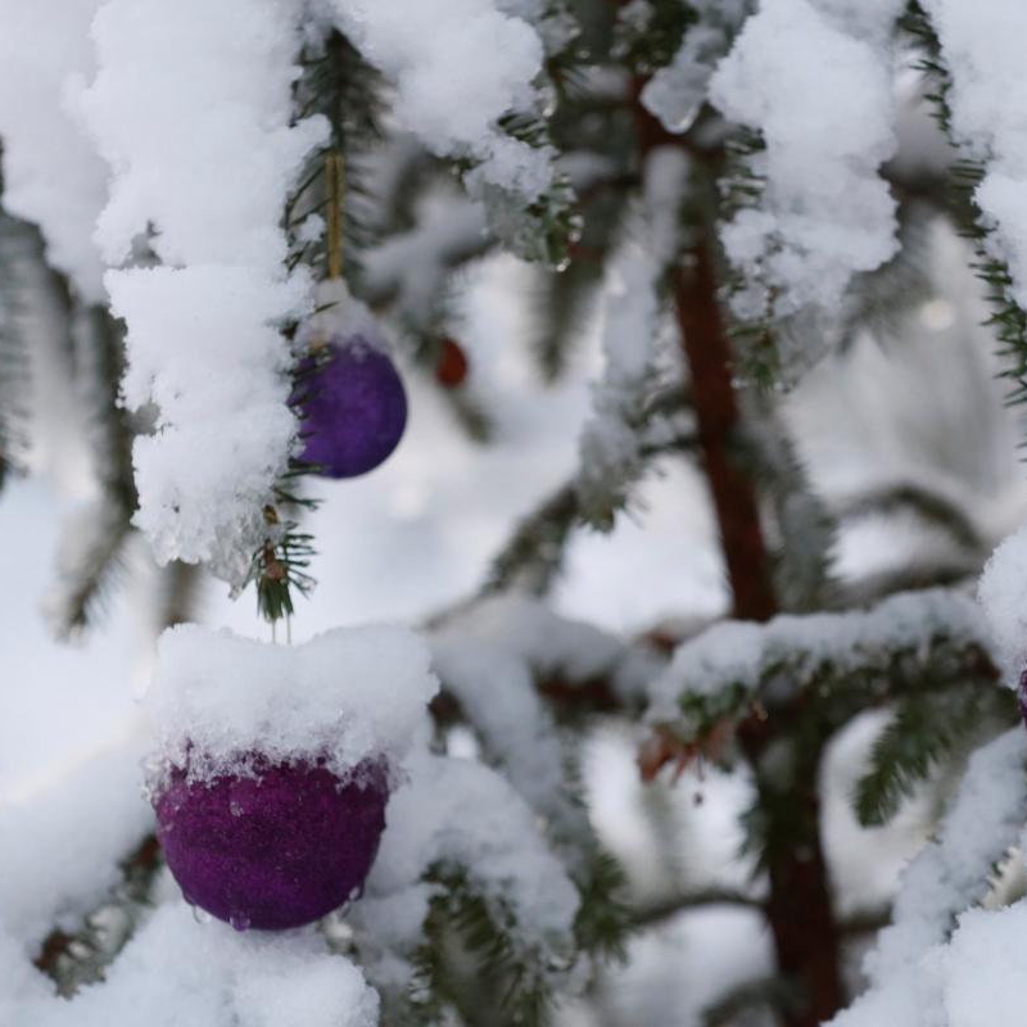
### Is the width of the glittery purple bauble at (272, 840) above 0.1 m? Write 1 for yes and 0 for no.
0

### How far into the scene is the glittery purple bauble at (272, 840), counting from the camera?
Approx. 51 cm

